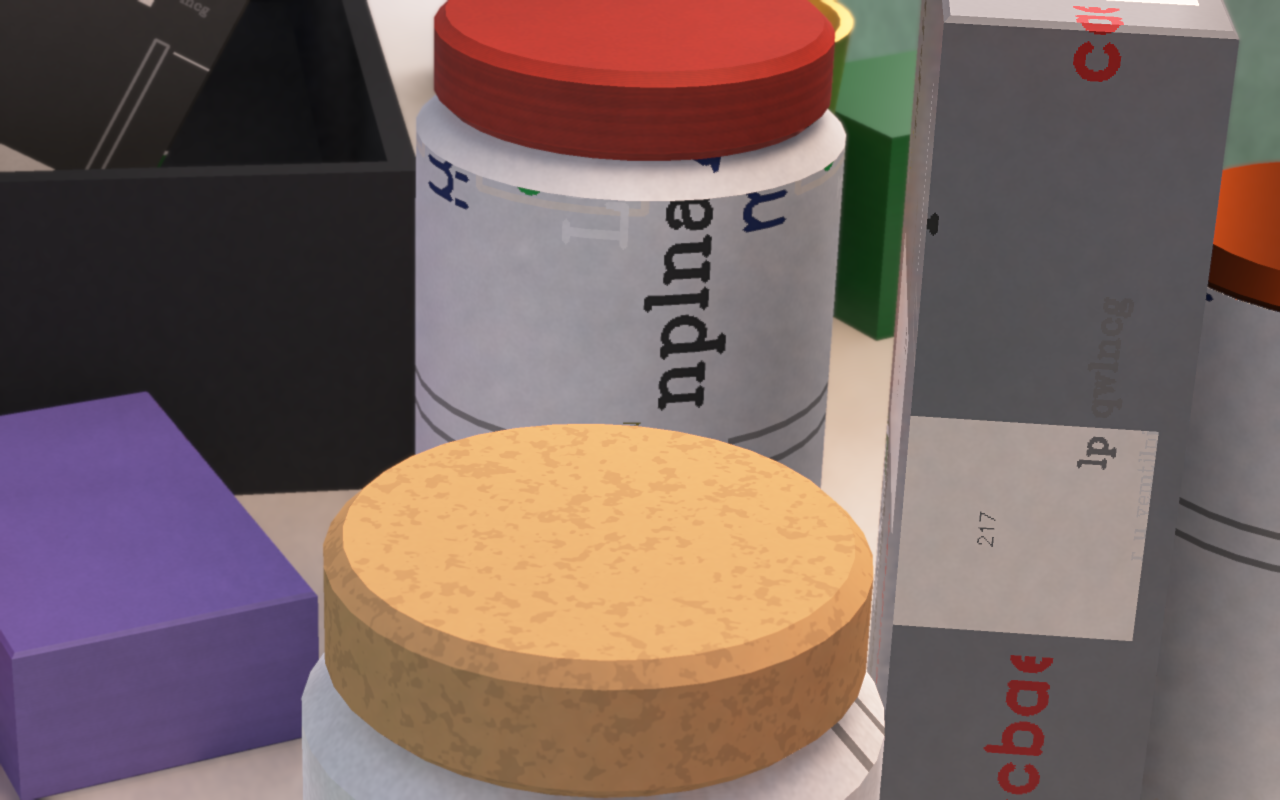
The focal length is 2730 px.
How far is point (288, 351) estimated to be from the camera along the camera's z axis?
593 millimetres

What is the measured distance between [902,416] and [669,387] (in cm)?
6.0

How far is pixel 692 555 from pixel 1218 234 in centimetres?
18.3

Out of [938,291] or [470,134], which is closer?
[938,291]

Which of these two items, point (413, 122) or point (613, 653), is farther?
point (413, 122)

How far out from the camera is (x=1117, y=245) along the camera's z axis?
1.186 feet

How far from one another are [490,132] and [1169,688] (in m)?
0.144

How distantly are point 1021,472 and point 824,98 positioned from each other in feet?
0.335

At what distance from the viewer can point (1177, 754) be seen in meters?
0.451

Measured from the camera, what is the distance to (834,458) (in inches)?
24.93

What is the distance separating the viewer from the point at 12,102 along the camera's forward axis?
60.9 centimetres

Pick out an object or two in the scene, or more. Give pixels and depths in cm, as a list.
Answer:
- jar (593,627): 25.9 cm

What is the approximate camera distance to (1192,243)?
1.183 ft

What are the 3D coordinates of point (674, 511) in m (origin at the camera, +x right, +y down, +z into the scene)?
(0.004, 0.011, 0.282)

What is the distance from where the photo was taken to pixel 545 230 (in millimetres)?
441

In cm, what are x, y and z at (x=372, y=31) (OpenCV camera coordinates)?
(-6.6, -9.0, 67.1)

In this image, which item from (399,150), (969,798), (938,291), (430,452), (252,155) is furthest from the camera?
(252,155)

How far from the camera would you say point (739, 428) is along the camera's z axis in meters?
0.459
